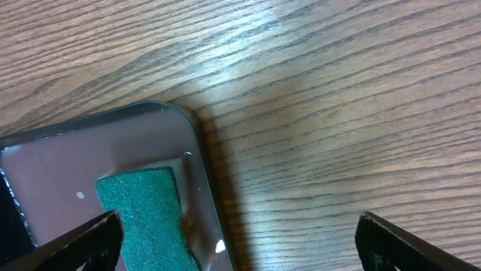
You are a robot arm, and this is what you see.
Along the approach direction, how far must the gripper still advance to reach the green sponge?
1. 2.2 inches
2. 1.2 inches
1. 2.2 inches
How far does the green sponge sit to either side of the jaws?
1. 2.6 inches left
2. 2.6 inches right
1. 2.6 inches left
